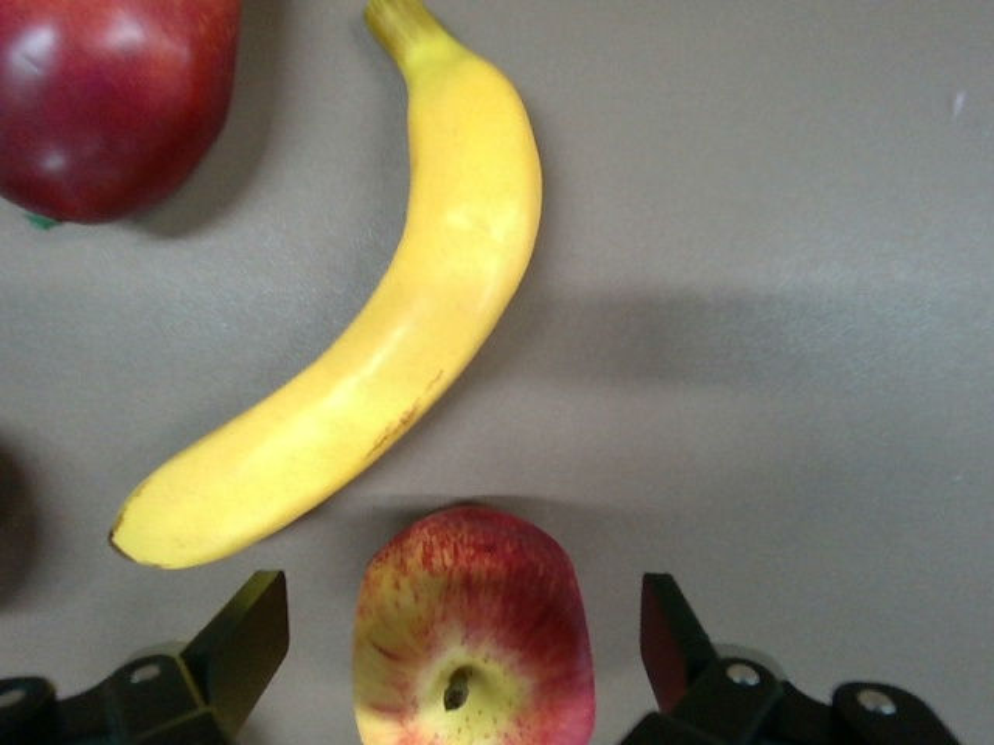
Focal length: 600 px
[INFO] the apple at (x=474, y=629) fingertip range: 0.018 meters
